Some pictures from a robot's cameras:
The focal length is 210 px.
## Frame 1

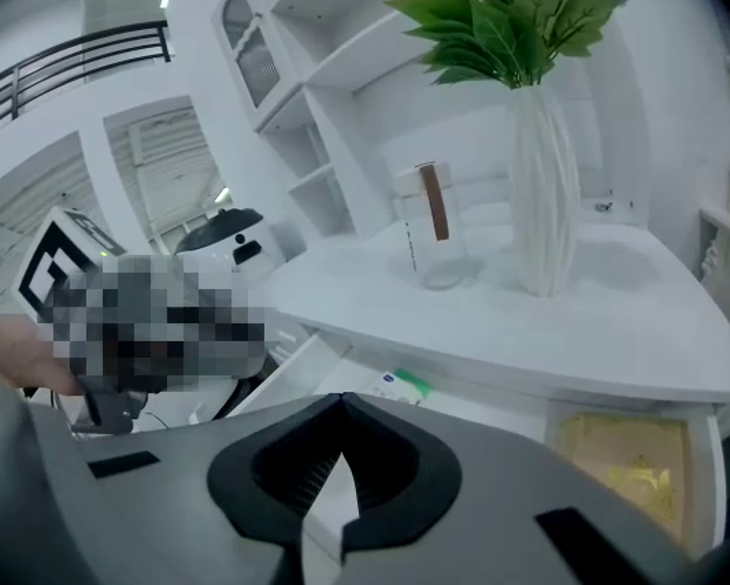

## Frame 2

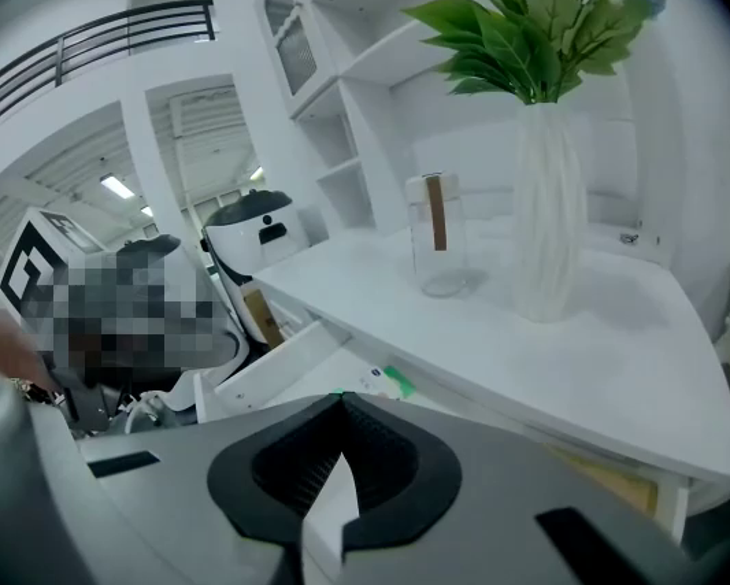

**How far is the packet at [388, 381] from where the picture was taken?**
Estimated at 313 mm.

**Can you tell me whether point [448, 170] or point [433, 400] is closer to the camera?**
Looks like point [433, 400].

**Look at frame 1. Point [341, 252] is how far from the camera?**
Close to 604 mm.

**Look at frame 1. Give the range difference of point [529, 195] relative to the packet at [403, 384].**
Something like -137 mm.

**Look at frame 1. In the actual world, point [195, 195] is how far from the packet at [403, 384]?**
Roughly 4926 mm in a straight line.

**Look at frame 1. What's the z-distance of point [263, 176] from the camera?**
That's 1085 mm.

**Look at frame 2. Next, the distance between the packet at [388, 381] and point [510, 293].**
I get 219 mm.

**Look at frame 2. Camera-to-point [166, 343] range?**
I'd estimate 100 mm.

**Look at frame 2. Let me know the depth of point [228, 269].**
Roughly 1005 mm.

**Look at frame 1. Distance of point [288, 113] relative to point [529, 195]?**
750 mm or so.

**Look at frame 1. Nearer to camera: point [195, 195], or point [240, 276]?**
Point [240, 276], I think.

